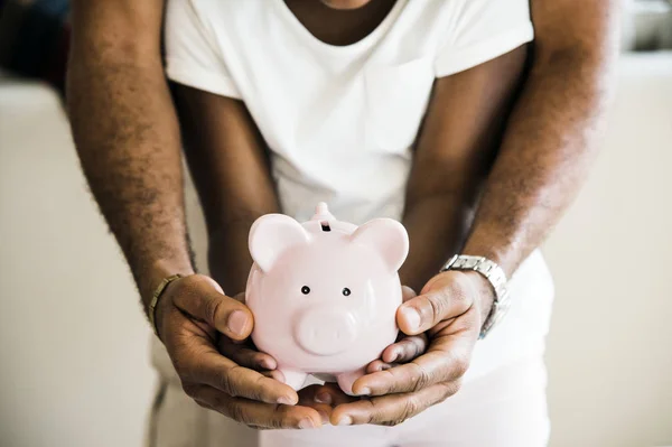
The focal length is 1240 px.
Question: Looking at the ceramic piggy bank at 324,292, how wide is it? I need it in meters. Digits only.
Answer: 0.133

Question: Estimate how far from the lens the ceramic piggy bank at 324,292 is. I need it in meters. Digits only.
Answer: 0.875

